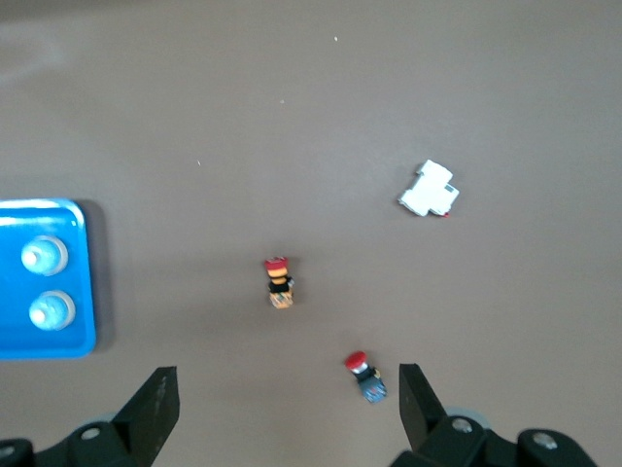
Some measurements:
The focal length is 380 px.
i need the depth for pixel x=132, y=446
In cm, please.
It's roughly 11.2 cm from the lens.

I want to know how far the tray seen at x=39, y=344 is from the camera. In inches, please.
Approximately 25.4 in.

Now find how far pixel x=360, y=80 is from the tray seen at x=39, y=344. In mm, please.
I get 701 mm.

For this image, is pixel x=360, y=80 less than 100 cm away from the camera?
yes

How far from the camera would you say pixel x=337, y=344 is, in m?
0.631 m, roughly.

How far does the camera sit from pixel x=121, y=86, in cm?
That's 60.8 cm.

